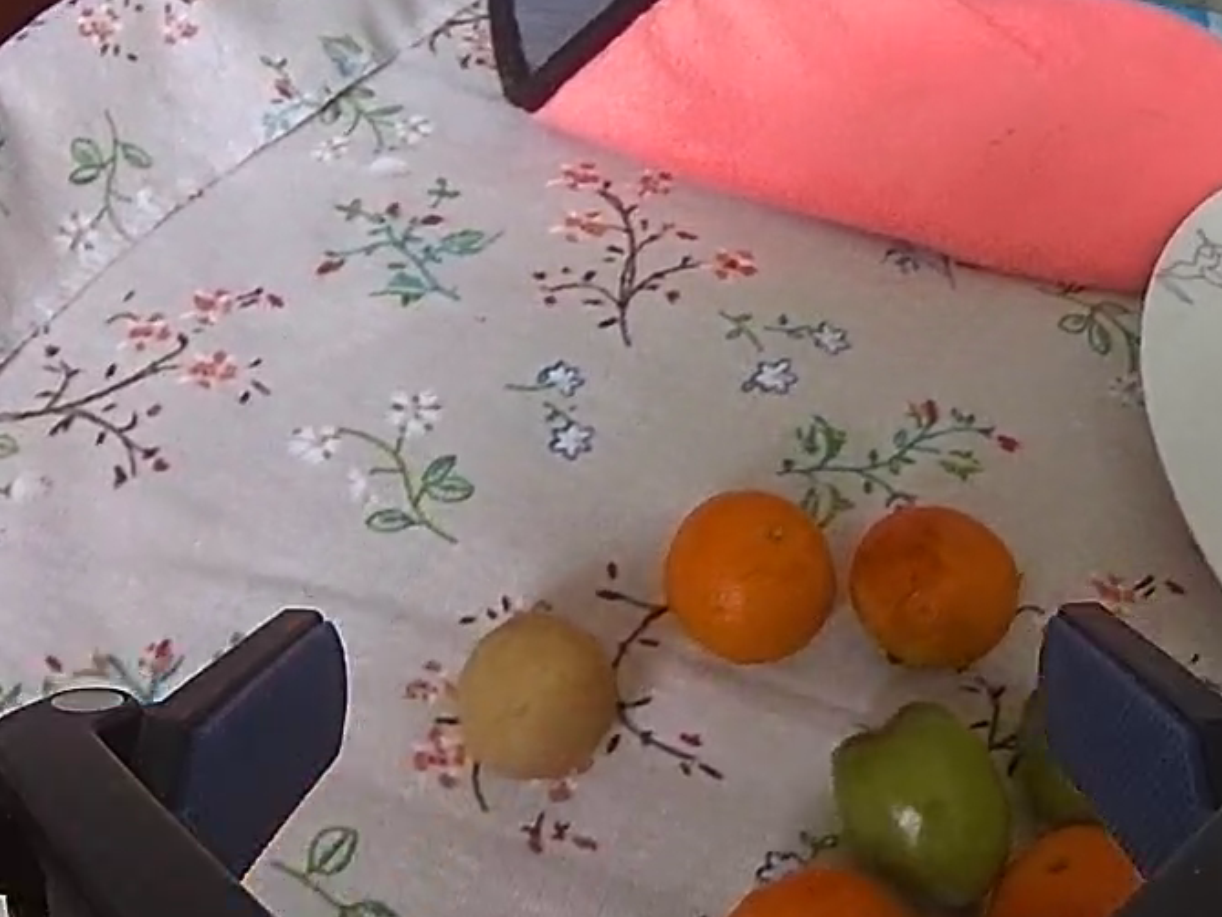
Operator: Toward the round orange near x=749, y=576, does the cloth near x=790, y=57 need to move up or down in the image?
Robot: Down
Operator: Is the round orange near x=749, y=576 narrow enough for a parallel gripper with a 1 centimetre stroke? Yes or no?
Robot: No
